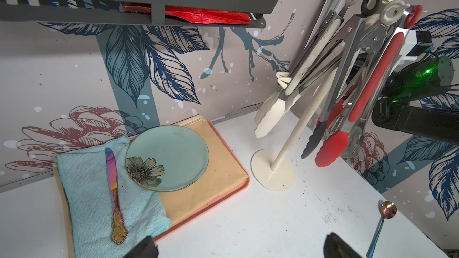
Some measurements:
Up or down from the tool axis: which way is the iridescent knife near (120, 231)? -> down
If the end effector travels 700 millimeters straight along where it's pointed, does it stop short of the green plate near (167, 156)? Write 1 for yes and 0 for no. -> 0
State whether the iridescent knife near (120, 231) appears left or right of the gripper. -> left
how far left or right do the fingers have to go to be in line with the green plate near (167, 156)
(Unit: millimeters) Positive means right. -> -183
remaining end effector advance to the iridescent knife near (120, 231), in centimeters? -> 16.1
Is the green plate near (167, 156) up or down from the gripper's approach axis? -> down
